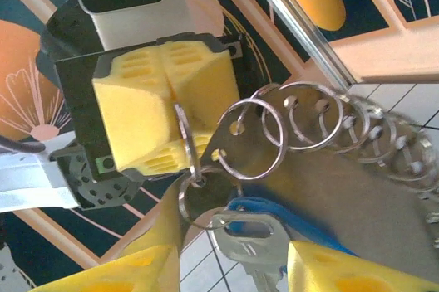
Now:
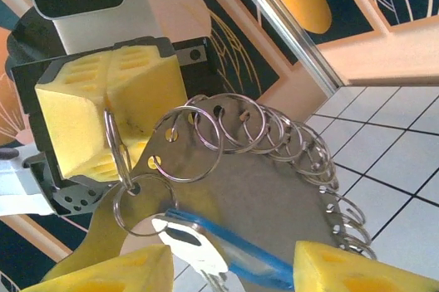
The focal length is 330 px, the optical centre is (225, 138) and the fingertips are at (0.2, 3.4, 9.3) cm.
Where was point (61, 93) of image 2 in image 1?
[122, 87]
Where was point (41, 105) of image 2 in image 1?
[100, 99]
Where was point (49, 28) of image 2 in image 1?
[84, 24]
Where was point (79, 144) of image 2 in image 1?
[140, 137]
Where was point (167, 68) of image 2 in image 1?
[223, 63]
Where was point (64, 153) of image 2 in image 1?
[122, 145]
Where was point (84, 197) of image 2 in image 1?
[109, 191]
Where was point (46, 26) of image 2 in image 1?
[81, 22]
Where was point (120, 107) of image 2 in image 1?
[186, 101]
